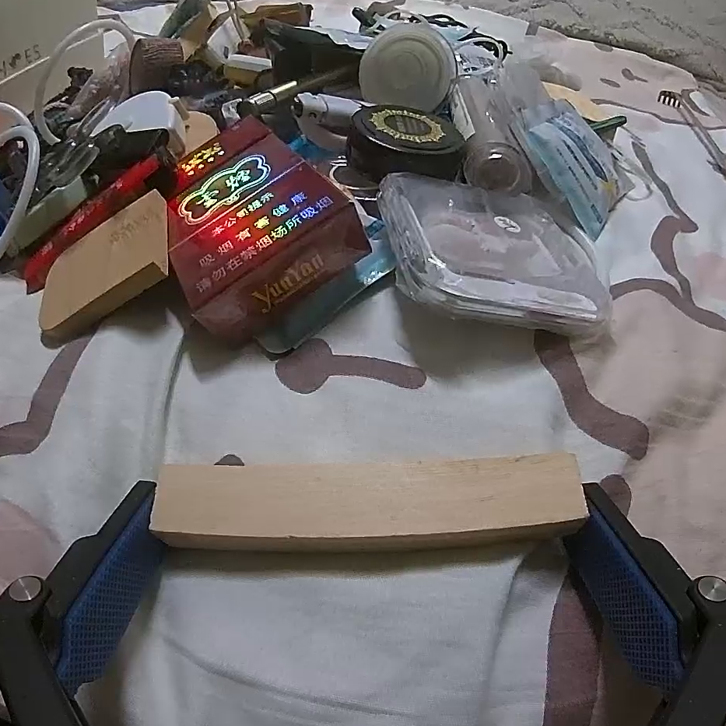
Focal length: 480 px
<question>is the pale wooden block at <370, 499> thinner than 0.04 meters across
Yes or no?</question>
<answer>Yes</answer>
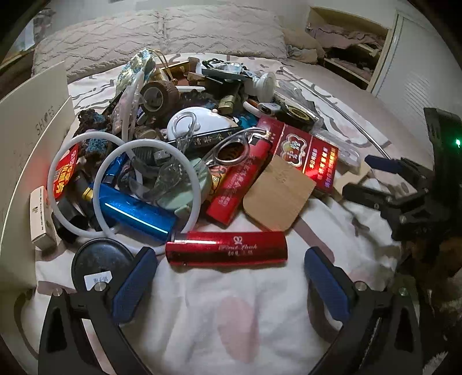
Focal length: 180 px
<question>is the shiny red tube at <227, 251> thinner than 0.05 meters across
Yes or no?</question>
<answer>Yes</answer>
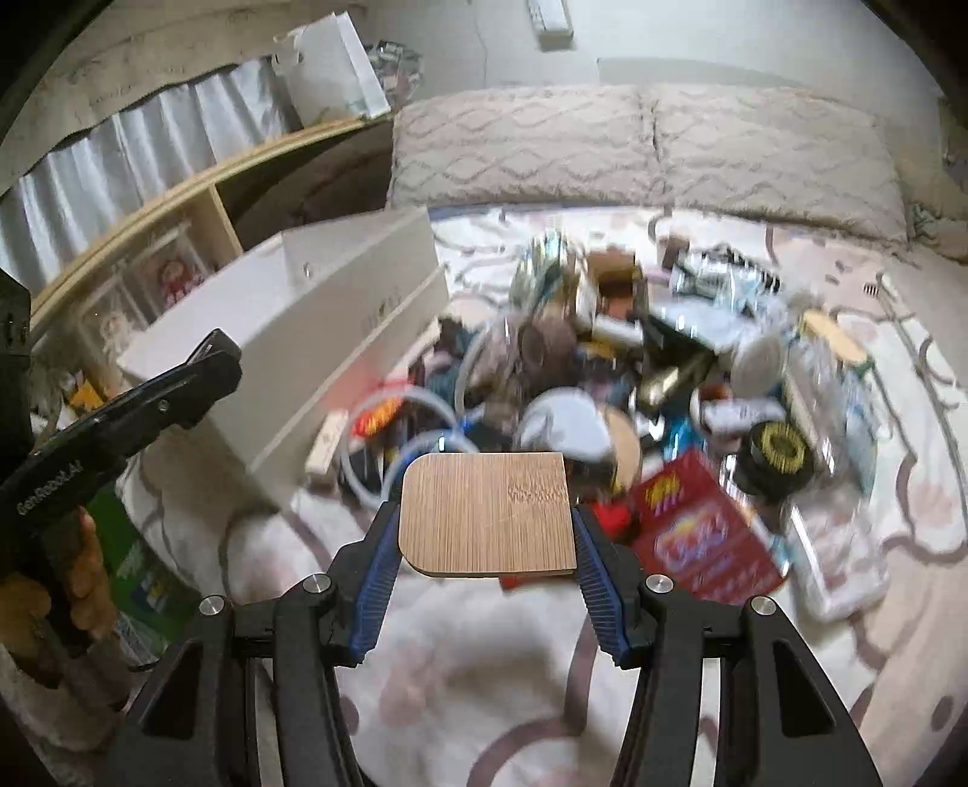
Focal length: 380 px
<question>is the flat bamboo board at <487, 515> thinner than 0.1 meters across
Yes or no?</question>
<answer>Yes</answer>
